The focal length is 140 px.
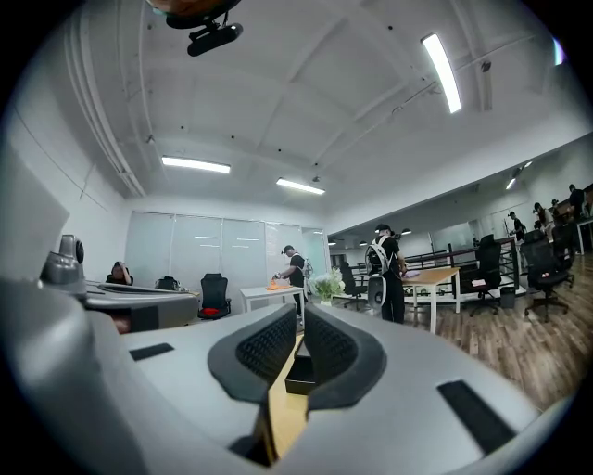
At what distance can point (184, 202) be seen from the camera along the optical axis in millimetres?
2592

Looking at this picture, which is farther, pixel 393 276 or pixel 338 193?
pixel 338 193

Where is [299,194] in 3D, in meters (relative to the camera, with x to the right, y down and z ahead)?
(-0.021, -1.321, 4.312)

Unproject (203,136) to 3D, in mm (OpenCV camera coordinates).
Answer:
(-1881, -1931, 2069)

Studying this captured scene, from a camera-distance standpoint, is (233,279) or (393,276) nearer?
(393,276)

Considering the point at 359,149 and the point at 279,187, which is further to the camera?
the point at 279,187

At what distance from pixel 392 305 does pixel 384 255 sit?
68.3cm

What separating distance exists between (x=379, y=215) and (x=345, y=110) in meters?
2.345

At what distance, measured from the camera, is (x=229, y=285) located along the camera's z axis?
8.907 ft

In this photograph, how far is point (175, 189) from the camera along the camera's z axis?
2.502m

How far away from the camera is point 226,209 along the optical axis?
10.139 ft

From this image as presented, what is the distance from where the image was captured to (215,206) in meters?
2.959

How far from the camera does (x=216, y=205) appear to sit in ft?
9.766

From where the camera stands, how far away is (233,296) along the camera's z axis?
2.704m

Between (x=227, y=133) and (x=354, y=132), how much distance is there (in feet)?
8.313

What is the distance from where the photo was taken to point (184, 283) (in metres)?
2.260

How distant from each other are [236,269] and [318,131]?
3.357m
